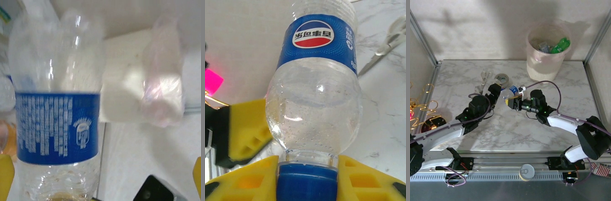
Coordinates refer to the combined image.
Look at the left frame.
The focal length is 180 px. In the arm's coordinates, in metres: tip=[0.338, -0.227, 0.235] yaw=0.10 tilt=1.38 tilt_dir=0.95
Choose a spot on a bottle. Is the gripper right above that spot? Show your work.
Bottle: at (58, 119)
Going straight down, the gripper lands at: (71, 164)
Gap right in the image ≈ -0.015 m
Gap up in the image ≈ 0.023 m
Image right, in the arm's axes = (cos(yaw), sin(yaw)) = (cos(0.10), sin(0.10)) = (0.995, 0.100)
Image up, in the arm's axes = (-sin(yaw), cos(yaw)) = (-0.100, 0.995)
Move = gap right × image right + gap up × image up = -0.015 × (0.995, 0.100) + 0.023 × (-0.100, 0.995) = (-0.017, 0.021) m
New position = tip + move = (0.338, -0.227) + (-0.017, 0.021) = (0.321, -0.206) m
Distance to move = √((-0.017)² + 0.021²) = 0.027 m
Lined up (within 0.02 m)? 0.027 ≥ 0.02, so no
